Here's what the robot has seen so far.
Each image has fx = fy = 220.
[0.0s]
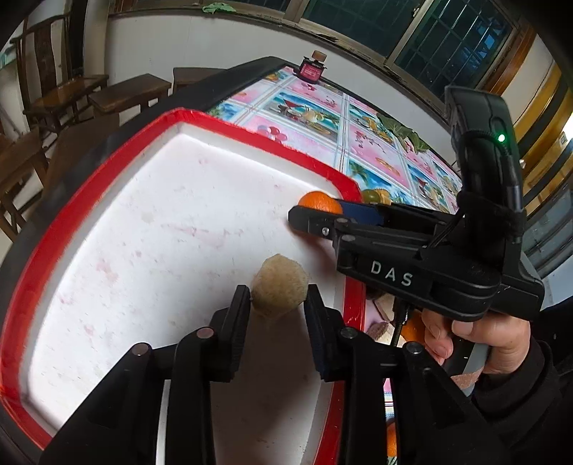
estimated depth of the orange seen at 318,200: 16.7cm
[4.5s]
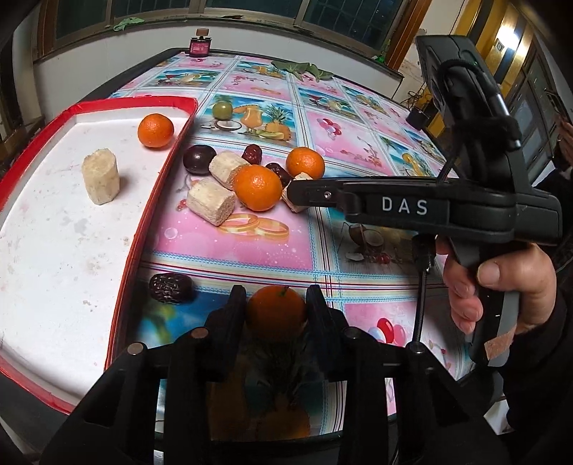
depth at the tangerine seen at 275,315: 10.3cm
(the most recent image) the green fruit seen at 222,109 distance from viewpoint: 23.4cm
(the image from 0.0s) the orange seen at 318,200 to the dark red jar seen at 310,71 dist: 46.1cm
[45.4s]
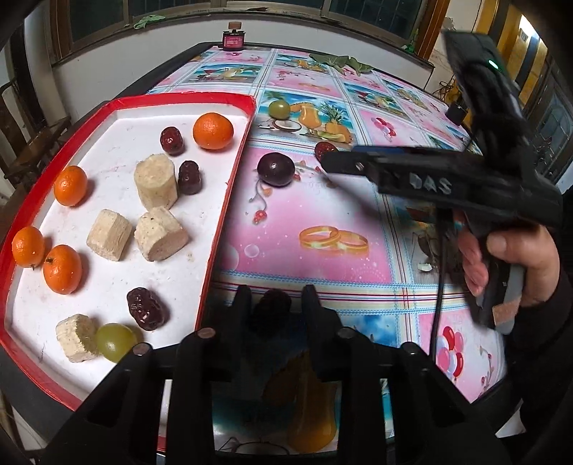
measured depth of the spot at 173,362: 6.6cm
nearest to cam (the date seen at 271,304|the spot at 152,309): the spot at 152,309
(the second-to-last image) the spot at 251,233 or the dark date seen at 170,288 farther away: the spot at 251,233
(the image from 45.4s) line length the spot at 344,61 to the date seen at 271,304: 61.5cm
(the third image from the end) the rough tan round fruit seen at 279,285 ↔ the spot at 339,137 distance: 29.6cm
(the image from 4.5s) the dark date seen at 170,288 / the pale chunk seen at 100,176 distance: 9.3cm
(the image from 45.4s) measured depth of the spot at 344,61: 43.1cm
